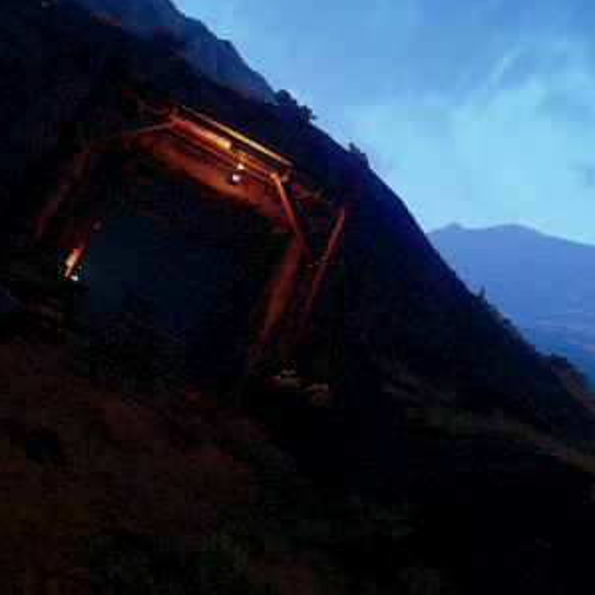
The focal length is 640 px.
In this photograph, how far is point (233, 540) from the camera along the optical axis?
562 cm

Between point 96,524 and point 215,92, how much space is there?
1413cm

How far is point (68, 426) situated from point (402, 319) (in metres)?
9.07

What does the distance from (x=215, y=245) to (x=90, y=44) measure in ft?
21.0

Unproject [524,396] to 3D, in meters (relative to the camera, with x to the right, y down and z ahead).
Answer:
(4.47, 2.01, 14.16)

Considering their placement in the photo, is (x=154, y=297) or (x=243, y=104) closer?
(x=243, y=104)

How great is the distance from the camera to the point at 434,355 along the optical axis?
14.0 metres

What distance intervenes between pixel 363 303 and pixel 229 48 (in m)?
40.3

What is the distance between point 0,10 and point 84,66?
8.64 ft

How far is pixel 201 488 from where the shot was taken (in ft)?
22.8

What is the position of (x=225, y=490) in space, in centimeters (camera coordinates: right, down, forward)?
(-89, 225, 748)

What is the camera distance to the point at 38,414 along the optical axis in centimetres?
622

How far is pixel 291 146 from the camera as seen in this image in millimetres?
16184

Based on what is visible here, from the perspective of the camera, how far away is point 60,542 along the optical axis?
11.7ft

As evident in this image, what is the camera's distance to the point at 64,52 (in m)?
13.5

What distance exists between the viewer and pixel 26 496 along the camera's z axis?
13.0 feet

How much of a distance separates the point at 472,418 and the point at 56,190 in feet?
26.8

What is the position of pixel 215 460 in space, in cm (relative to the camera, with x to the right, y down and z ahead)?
(-112, 214, 837)

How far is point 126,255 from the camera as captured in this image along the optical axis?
2668 cm
